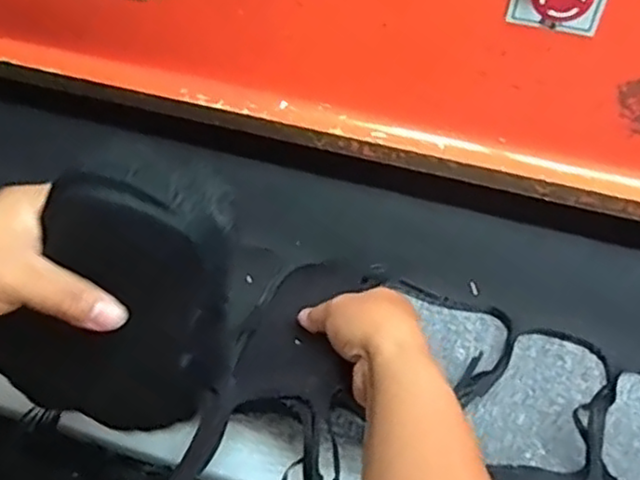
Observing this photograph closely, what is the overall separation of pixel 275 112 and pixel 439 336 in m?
0.244

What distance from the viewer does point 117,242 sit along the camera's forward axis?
0.344m

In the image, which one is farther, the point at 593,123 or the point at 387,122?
the point at 387,122

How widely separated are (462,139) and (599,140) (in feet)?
0.352

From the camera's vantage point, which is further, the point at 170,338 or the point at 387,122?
the point at 387,122

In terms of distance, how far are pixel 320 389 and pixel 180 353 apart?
140 millimetres

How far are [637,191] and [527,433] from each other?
0.703 feet

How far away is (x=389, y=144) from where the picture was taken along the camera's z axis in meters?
0.606

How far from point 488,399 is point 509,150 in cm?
20.6

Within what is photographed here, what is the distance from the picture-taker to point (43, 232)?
0.368m

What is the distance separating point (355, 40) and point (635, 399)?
35.4 cm

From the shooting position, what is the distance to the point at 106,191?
1.112 feet

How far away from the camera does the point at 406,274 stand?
59.0cm

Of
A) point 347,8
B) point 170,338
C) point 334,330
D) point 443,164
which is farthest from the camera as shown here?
point 443,164

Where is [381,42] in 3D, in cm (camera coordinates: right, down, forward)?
(4.9, -15.7, 55.4)

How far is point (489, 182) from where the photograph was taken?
1.951 ft

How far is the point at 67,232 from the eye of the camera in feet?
1.169

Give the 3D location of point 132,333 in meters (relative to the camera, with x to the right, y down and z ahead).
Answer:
(-0.100, 0.050, 0.369)

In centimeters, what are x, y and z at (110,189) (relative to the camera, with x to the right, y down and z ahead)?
(-10.4, -2.5, 34.0)

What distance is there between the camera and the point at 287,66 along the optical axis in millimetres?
594

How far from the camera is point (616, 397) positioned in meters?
0.543

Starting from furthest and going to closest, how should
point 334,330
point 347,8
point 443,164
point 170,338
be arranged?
point 443,164 → point 347,8 → point 334,330 → point 170,338

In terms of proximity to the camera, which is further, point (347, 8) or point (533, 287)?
point (533, 287)
